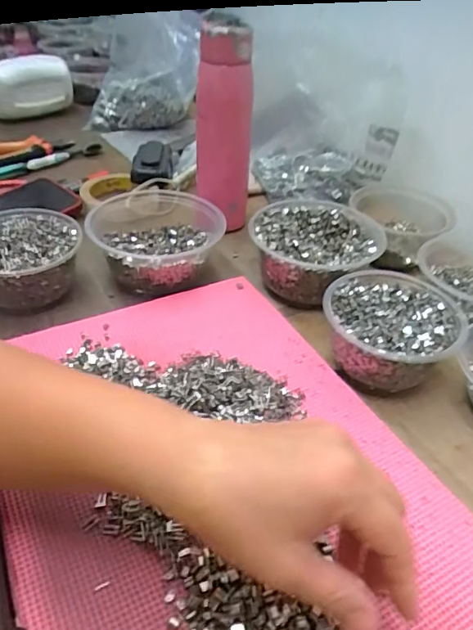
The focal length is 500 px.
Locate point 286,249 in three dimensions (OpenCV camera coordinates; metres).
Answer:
(0.049, -0.065, 0.494)

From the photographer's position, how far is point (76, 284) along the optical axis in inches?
20.53

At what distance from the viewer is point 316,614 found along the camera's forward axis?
0.267 m

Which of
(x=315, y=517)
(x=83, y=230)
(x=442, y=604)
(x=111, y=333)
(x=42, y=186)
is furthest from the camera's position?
(x=42, y=186)

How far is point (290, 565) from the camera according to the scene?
216mm

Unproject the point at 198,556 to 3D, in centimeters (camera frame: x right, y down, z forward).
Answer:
(-2.2, 14.3, 29.8)

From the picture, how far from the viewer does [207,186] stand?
2.078ft

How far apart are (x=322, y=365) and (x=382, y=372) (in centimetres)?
5.4

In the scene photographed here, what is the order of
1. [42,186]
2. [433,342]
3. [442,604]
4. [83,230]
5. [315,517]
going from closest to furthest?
[315,517] → [442,604] → [433,342] → [83,230] → [42,186]

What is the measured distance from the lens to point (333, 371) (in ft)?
1.422

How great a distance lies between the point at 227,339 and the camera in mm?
442

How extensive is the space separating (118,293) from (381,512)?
36.7cm

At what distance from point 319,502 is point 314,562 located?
0.099 feet

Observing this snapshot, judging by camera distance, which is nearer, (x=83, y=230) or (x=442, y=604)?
(x=442, y=604)

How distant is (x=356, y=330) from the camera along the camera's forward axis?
40.6 centimetres

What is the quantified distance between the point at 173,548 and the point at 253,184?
506mm

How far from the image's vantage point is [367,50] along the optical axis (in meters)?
0.739

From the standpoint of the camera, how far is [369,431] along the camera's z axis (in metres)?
0.380

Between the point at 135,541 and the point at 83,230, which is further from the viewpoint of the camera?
the point at 83,230

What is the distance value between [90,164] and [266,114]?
27.6 centimetres

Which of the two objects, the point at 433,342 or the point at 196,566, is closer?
the point at 196,566

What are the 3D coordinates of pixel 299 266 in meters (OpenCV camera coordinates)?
(0.058, -0.045, 0.470)

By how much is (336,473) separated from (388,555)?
0.144 ft
